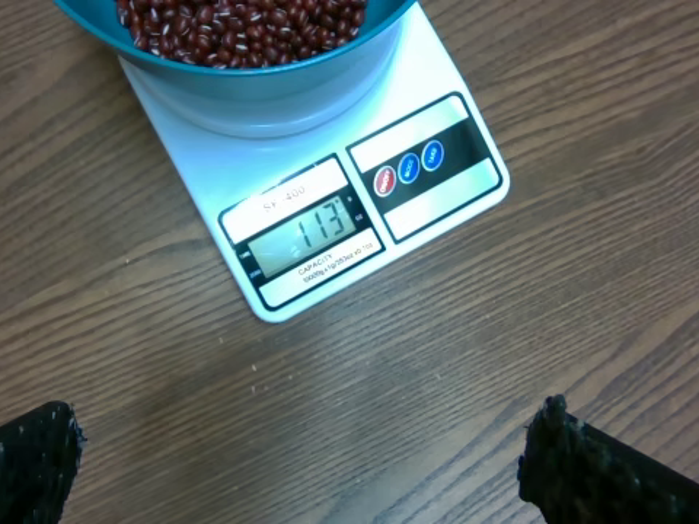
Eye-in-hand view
Which is nearer to us in this shot, the spot at pixel column 658, row 181 or the spot at pixel column 12, row 386?
(A) the spot at pixel column 12, row 386
(B) the spot at pixel column 658, row 181
(A)
The spot at pixel column 532, row 384 — depth?
(A) 26.4 cm
(B) 14.0 cm
(A)
Is the separation between the spot at pixel column 149, row 242 and the camera under 40 cm?
(A) Yes
(B) No
(A)
Guess how far the spot at pixel column 457, row 320 is from the lens.
(A) 39.7 cm
(B) 60.5 cm
(C) 26.1 cm
(D) 92.0 cm
(C)
i need the depth for the spot at pixel column 440, row 451
(A) 3.8 cm
(B) 13.5 cm
(C) 25.4 cm
(D) 7.2 cm
(C)
Let me know the depth of the spot at pixel column 155, row 312.
(A) 49.9 cm
(B) 5.5 cm
(C) 11.5 cm
(D) 23.9 cm
(D)
